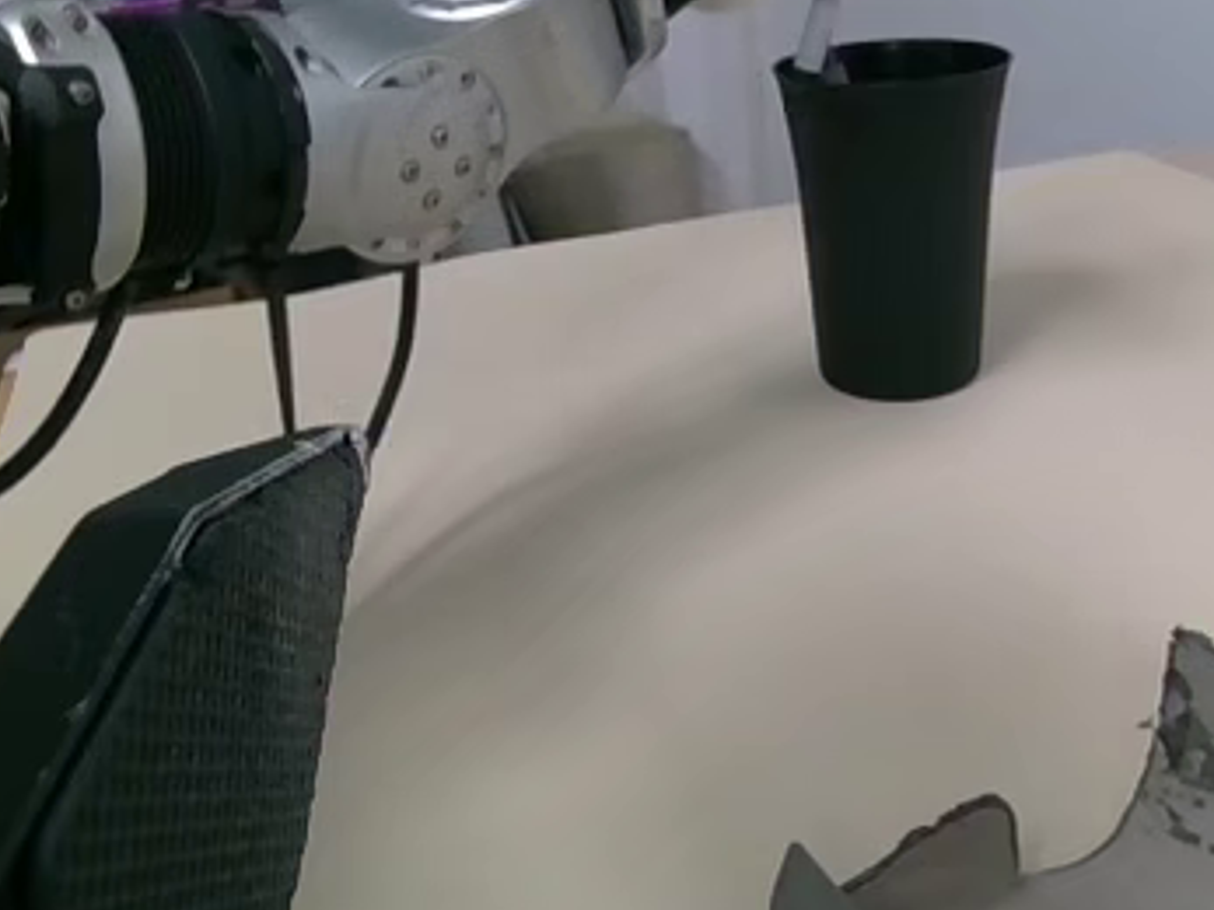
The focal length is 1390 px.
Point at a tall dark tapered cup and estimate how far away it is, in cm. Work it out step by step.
Position in the image: (918, 250)
Endpoints: (802, 220), (988, 220)
Size in the image = 988 - 802 = 186 px
Real size ~ 6.6 cm
Distance = focal length * real size / size in the image = 1390 * 6.6 / 186 = 49.3 cm
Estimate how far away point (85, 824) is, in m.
0.060
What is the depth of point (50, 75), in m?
0.272
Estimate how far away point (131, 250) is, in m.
0.295
